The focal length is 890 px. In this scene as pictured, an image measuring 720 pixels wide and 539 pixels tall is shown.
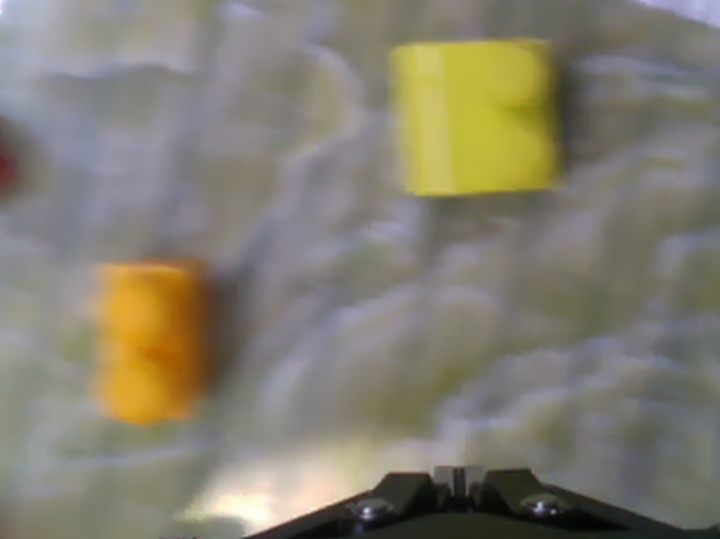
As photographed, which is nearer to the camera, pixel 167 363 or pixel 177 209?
pixel 167 363

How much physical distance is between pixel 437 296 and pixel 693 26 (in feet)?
0.569

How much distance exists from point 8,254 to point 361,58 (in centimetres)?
17.9

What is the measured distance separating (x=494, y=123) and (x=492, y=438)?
15.3 centimetres

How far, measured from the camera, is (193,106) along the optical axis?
16.21 inches

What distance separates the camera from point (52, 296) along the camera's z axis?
0.424m

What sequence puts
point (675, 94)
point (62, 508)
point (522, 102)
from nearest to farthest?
1. point (522, 102)
2. point (675, 94)
3. point (62, 508)

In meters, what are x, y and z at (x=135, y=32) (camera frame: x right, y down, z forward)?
(-0.098, -0.105, 0.408)

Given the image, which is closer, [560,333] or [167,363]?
[167,363]

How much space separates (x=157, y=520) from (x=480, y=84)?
0.249 metres

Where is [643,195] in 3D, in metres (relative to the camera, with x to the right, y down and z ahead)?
(0.133, -0.035, 0.408)

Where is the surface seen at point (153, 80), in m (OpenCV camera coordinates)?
(-0.091, -0.084, 0.411)

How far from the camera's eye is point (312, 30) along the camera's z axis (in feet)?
1.331

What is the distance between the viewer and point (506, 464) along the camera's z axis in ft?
1.393

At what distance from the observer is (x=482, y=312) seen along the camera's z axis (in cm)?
41.8

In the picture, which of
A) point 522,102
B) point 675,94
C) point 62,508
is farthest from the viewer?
point 62,508

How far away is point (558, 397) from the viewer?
1.380 ft

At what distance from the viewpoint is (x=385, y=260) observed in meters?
0.417

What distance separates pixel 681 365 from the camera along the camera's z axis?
1.364 feet

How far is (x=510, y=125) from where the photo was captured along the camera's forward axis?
36.4cm

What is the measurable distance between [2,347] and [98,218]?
72 millimetres

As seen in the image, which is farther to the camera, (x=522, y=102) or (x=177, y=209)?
(x=177, y=209)

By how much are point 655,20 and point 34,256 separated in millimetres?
301
